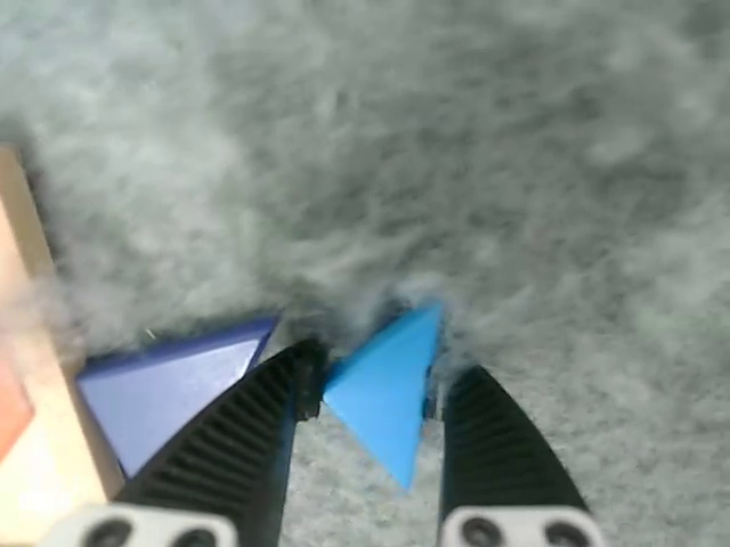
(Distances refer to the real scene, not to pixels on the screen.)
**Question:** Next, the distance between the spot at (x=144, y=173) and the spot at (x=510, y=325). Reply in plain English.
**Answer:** A string stretched from the spot at (x=144, y=173) to the spot at (x=510, y=325) would measure 8.3 centimetres.

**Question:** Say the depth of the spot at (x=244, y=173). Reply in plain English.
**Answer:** The z-distance from the camera to the spot at (x=244, y=173) is 10.3 centimetres.

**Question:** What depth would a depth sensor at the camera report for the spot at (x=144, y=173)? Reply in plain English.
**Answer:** The camera depth at the spot at (x=144, y=173) is 10.4 centimetres.

